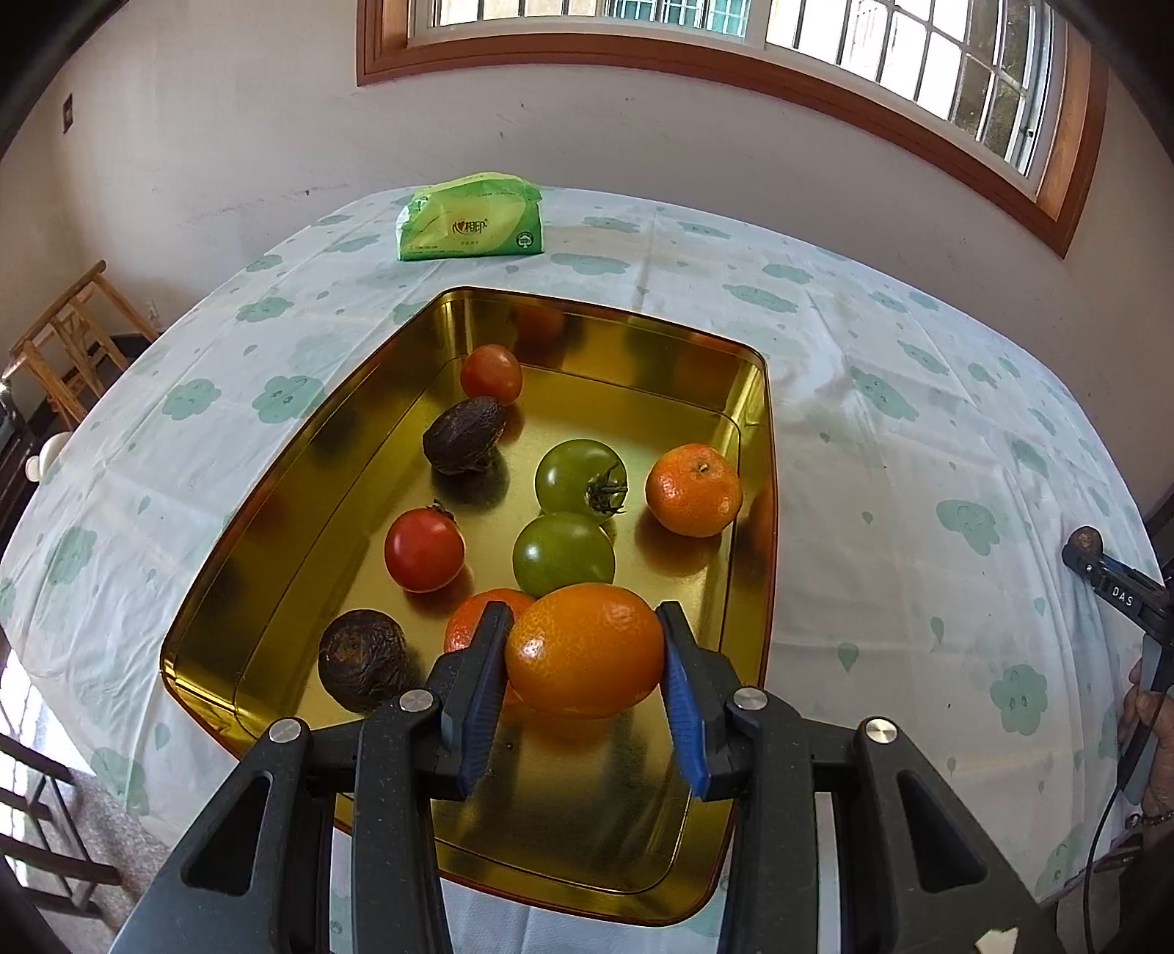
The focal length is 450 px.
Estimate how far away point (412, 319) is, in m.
0.200
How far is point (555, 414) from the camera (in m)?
0.235
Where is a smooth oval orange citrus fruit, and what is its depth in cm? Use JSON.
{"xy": [585, 650], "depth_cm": 9.2}
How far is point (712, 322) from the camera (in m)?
0.316
